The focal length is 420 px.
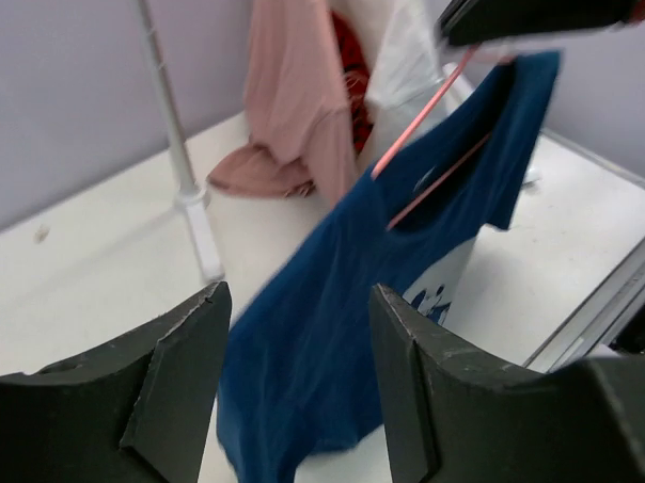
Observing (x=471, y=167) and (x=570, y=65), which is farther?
(x=570, y=65)

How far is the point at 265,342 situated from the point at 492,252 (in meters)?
0.500

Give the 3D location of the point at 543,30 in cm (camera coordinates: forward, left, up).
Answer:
(21.2, -11.1, 10.7)

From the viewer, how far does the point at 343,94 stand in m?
0.469

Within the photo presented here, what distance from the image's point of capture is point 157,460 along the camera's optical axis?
8.5cm

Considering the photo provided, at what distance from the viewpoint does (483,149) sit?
319mm

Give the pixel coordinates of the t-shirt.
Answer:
(332, 305)

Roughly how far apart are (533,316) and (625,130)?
0.429 meters

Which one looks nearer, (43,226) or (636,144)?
(43,226)

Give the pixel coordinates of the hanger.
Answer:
(417, 121)

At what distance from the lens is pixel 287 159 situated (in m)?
0.655

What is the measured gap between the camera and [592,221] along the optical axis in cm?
67.3

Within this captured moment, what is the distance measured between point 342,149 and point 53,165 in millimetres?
522

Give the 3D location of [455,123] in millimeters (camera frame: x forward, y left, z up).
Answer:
(280, -88, 79)

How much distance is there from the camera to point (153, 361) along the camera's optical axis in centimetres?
8.2

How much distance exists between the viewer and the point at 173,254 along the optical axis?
66.0 cm

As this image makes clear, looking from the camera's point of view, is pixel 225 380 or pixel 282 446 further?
pixel 282 446

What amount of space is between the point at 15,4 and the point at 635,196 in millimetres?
973

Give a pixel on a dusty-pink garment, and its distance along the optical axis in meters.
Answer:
(289, 102), 0.602 meters

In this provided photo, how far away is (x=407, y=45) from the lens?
0.424 metres
